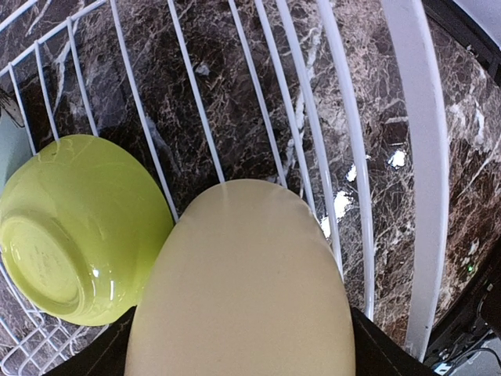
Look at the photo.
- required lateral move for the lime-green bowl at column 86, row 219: left
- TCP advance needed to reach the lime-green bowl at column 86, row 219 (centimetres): 1.9
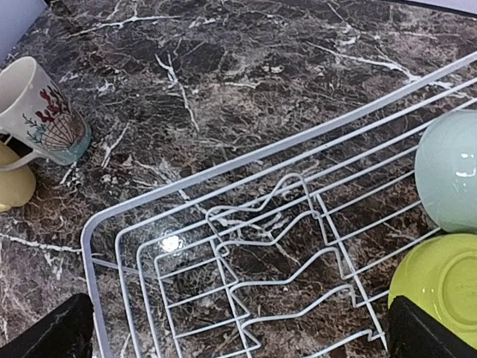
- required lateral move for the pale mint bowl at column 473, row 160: right
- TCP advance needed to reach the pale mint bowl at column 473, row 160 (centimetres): 13.4
